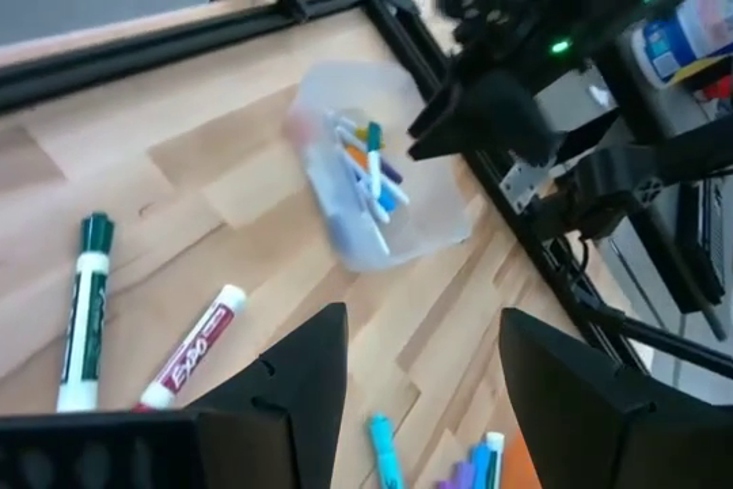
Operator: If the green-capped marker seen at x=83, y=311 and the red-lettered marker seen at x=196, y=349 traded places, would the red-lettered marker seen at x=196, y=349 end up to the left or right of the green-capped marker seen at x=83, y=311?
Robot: Left
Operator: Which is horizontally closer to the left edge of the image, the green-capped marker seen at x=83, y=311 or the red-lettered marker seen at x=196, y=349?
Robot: The green-capped marker
